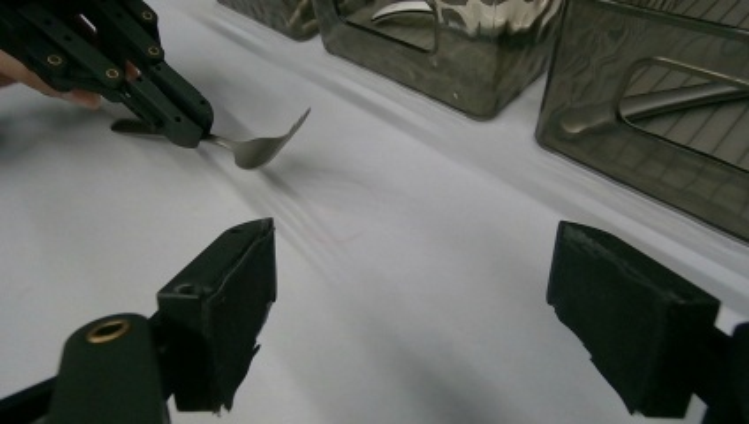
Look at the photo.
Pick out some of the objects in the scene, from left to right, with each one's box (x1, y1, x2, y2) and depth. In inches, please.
1. metal utensil: [111, 110, 311, 170]; 8.2 in
2. clear gray plastic bin: [313, 0, 562, 118]; 7.5 in
3. clear gray plastic bin: [537, 0, 749, 240]; 7.9 in
4. metal utensil: [560, 83, 749, 134]; 6.8 in

